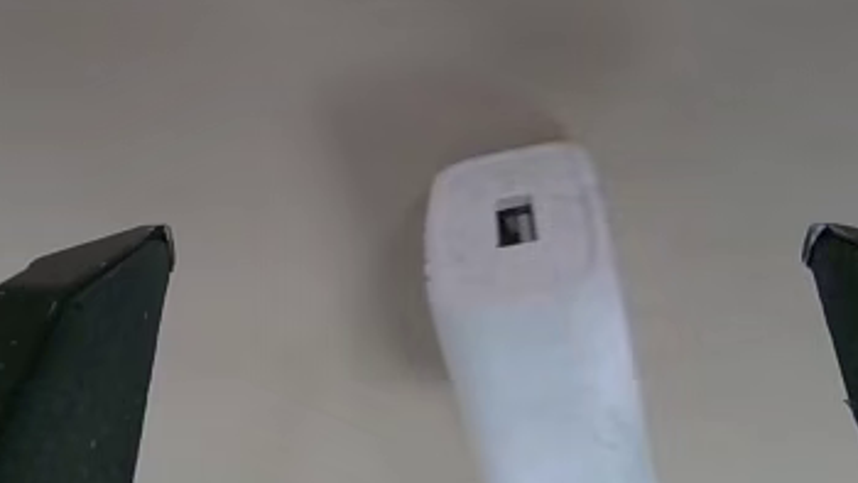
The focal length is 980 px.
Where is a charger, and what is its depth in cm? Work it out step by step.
Location: (545, 364)
Endpoints: (451, 383), (632, 347)
Size in pixels = sqrt((632 - 451)^2 + (383 - 347)^2) = 185 px
True size: about 2.3 cm
Distance = focal length * true size / size in pixels = 980 * 2.3 / 185 = 12.2 cm
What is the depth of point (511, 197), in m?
0.12
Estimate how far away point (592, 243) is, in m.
0.12
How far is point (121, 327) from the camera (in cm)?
8.7
